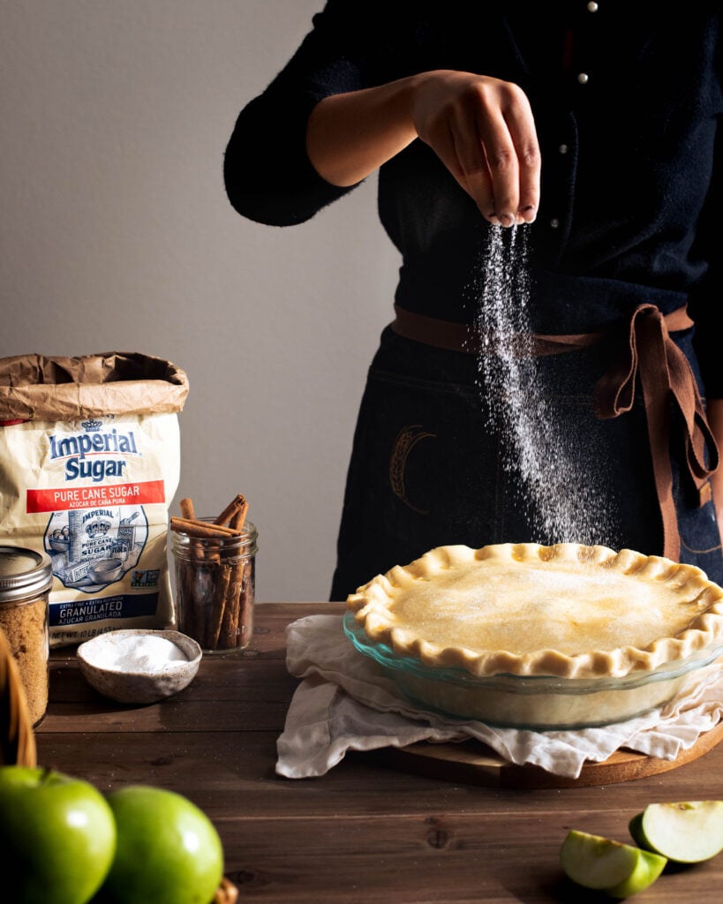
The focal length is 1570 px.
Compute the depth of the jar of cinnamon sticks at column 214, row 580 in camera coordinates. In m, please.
1.241
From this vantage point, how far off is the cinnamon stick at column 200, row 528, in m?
1.245
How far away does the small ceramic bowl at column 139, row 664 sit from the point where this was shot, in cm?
117.7
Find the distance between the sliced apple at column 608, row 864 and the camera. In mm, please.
945
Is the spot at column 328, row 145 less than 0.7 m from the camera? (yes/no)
no
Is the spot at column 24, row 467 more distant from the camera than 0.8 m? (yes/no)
yes
